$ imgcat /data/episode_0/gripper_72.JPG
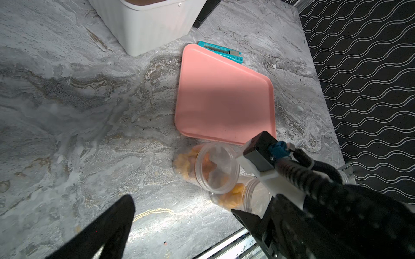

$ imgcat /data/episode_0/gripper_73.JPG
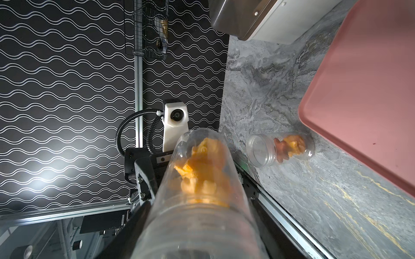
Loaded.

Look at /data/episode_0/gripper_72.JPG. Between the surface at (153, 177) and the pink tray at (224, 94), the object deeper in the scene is the pink tray at (224, 94).
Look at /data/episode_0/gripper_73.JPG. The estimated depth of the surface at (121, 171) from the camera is 70 centimeters.
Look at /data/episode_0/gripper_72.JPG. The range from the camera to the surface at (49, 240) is 20 centimeters.
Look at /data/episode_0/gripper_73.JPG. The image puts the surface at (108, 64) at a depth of 58 centimeters.
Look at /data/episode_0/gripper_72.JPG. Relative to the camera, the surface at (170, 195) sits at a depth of 28 centimeters.
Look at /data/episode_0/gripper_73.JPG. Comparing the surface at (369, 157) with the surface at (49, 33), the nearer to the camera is the surface at (369, 157).
